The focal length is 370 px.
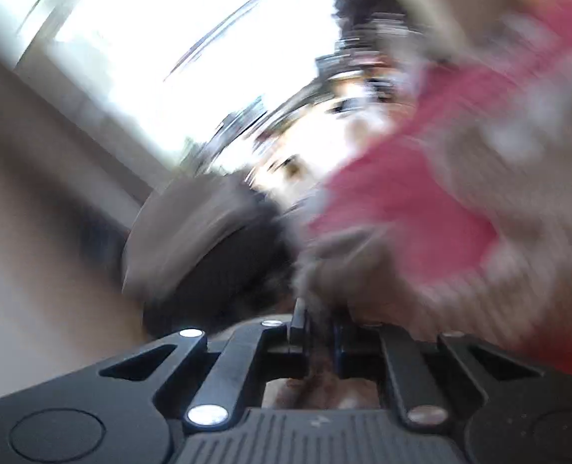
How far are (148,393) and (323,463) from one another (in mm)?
37

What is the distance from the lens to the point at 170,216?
539 mm

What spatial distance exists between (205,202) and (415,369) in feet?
1.590

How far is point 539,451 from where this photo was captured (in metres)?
0.042

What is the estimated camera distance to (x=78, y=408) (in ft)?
0.191

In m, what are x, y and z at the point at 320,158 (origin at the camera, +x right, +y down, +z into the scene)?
(0.209, -0.446, 2.223)

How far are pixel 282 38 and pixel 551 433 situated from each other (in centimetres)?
320.8

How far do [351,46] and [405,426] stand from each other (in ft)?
7.463

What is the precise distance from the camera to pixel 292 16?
2.712 m

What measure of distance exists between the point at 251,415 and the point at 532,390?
0.182 ft

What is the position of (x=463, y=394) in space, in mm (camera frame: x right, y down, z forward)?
(37, 35, 67)

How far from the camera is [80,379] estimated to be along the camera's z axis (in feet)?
0.219

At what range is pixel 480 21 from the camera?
1363mm

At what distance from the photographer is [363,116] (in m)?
2.195

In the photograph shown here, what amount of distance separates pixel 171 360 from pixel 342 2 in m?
2.148

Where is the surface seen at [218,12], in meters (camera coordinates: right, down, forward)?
(-0.600, -1.802, 2.646)

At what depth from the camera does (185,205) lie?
0.540 meters

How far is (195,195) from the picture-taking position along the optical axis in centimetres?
54.3
